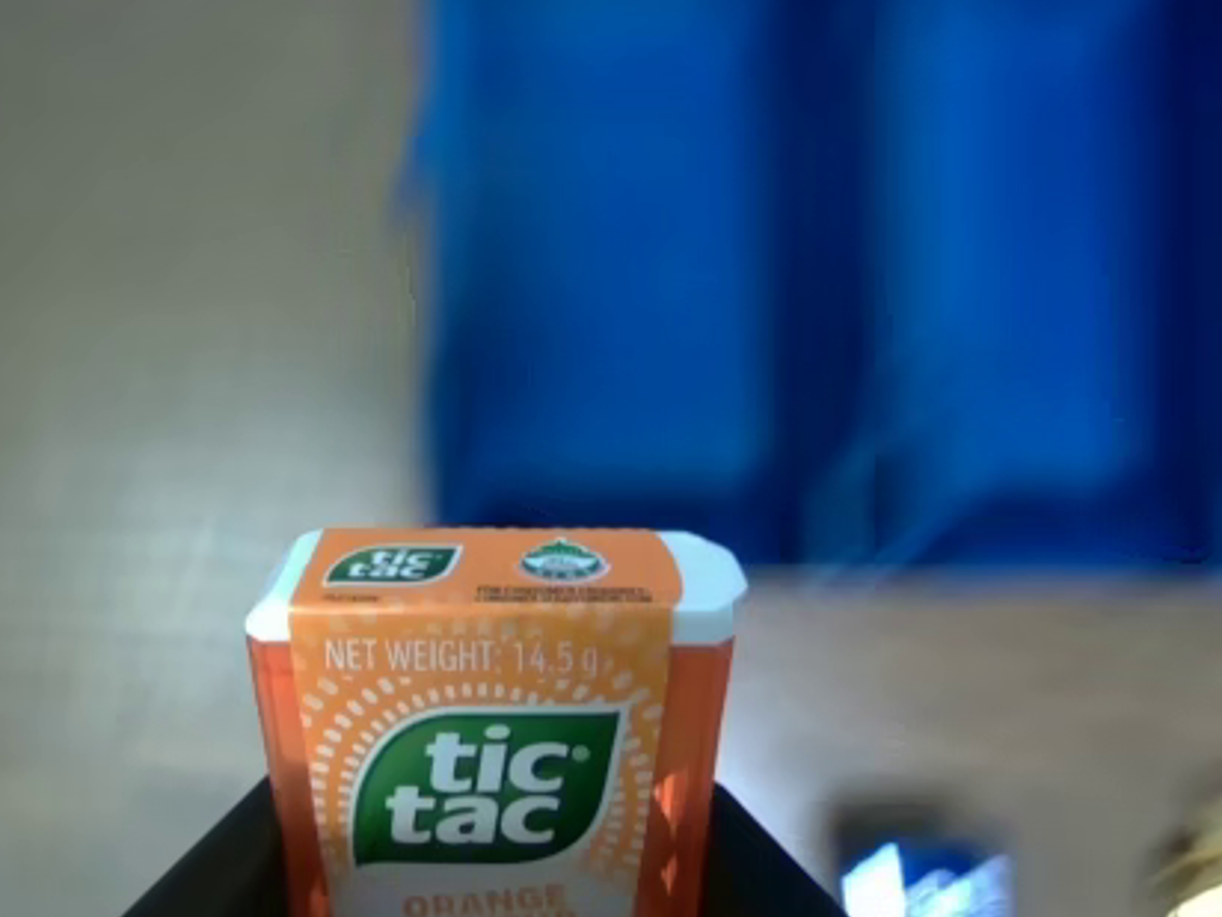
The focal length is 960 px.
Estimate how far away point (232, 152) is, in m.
0.25
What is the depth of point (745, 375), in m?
0.24
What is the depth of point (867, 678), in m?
0.25
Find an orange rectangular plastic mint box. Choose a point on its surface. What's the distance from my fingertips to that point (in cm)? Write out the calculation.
Where the fingertips would meet: pixel (477, 839), depth ~ 9.6 cm
Orange rectangular plastic mint box: pixel (490, 663), depth ~ 6.6 cm
Forward = object depth - fingertip depth = 6.6 - 9.6 = -3.0 cm
Right of the fingertips ~ 0.1 cm
Down from the fingertips ~ -2.3 cm
Total distance = sqrt(forward**2 + right**2 + down**2) = sqrt((-3.0)**2 + 0.1**2 + (-2.3)**2) = 3.8 cm
